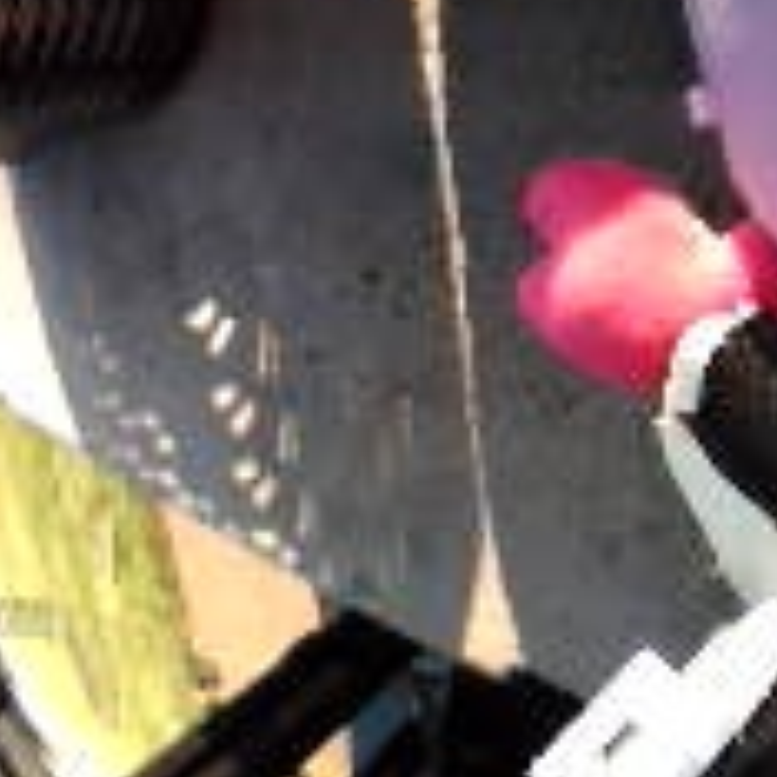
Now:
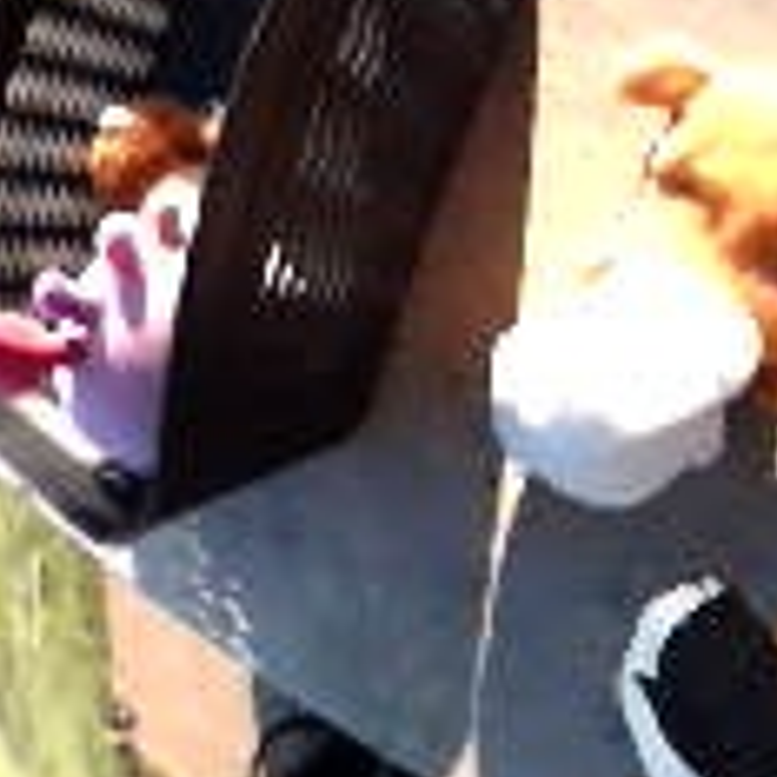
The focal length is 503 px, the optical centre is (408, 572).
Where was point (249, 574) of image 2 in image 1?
[149, 354]
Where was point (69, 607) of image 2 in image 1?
[142, 568]
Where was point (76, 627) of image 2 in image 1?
[151, 587]
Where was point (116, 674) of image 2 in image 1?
[193, 629]
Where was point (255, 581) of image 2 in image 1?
[156, 360]
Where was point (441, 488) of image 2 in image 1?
[326, 33]
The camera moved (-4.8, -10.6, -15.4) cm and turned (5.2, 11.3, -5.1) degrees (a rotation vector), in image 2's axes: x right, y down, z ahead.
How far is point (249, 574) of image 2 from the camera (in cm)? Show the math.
Same point in image 1: (149, 354)
Lens distortion: too large to triangulate
Depth ≈ 36.1 cm
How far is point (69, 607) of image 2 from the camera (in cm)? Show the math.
Same point in image 1: (142, 568)
Lens distortion: too large to triangulate
Depth ≈ 173.1 cm
